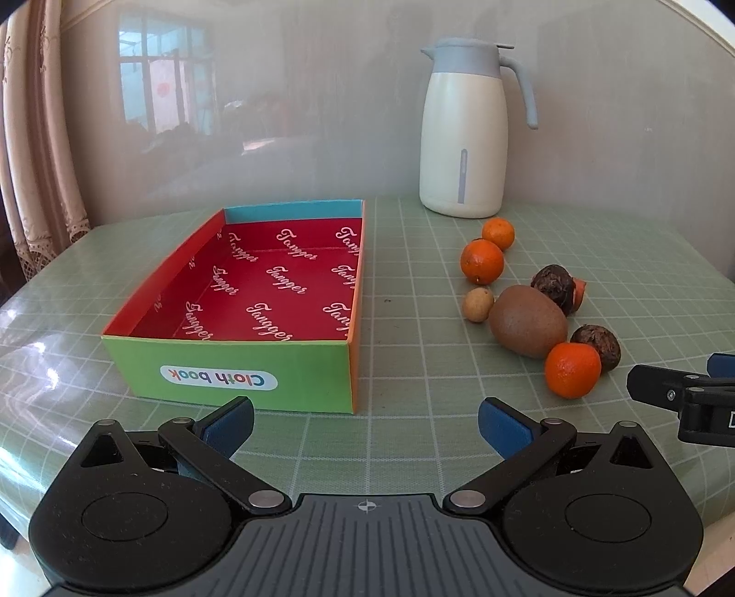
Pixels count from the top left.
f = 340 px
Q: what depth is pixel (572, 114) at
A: About 17.9 in
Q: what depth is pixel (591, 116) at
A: About 17.7 in
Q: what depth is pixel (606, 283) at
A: About 12.8 in
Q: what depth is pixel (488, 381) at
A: About 8.7 in
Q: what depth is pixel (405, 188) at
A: About 22.5 in
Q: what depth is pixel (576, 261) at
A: About 14.4 in
